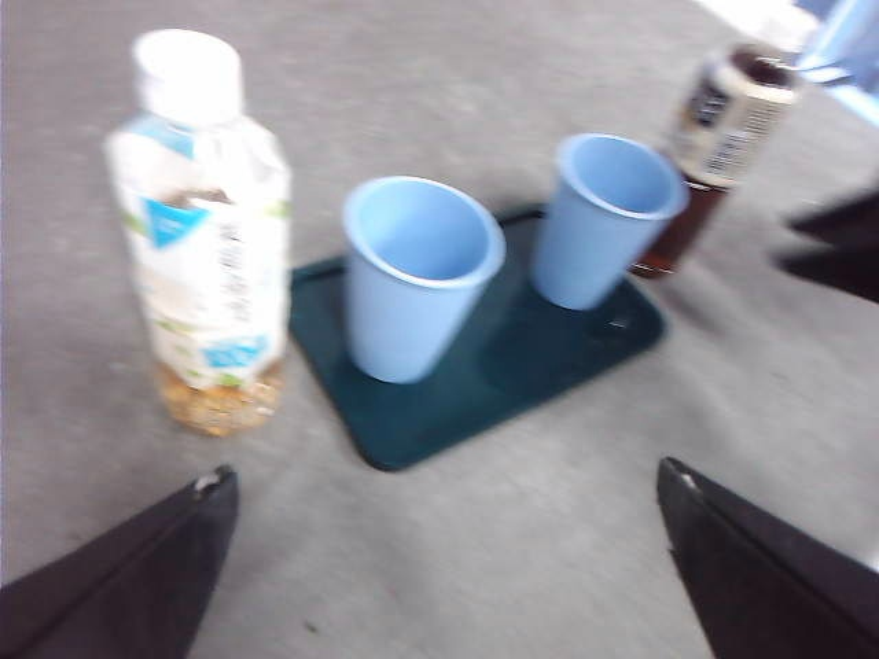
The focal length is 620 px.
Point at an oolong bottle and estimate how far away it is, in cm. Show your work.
Location: (208, 234)
Edges: (128, 247), (288, 209)
Apparent size = √((288 - 128)² + (247 - 209)²) = 164 px
Physical size ≈ 6.4 cm
Depth = focal length × physical size / apparent size = 620 × 6.4 / 164 = 24.2 cm
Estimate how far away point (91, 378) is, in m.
0.35
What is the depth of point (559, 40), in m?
0.76
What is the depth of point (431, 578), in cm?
33.1
